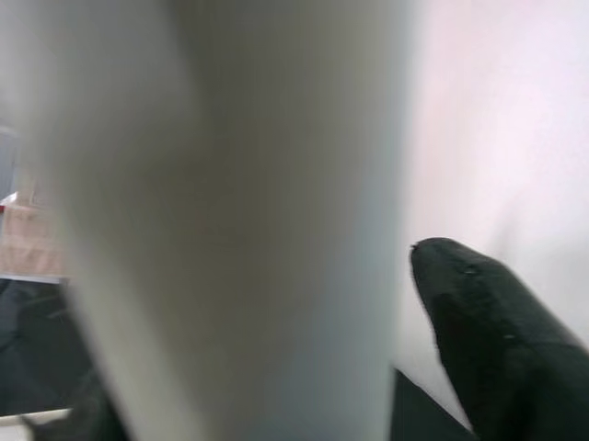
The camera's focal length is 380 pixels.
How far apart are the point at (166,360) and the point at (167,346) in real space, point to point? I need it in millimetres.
12 millimetres
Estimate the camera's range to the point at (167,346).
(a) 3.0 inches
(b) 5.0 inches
b
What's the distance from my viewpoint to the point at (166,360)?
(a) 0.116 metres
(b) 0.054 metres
a
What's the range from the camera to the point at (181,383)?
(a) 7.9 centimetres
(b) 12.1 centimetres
b
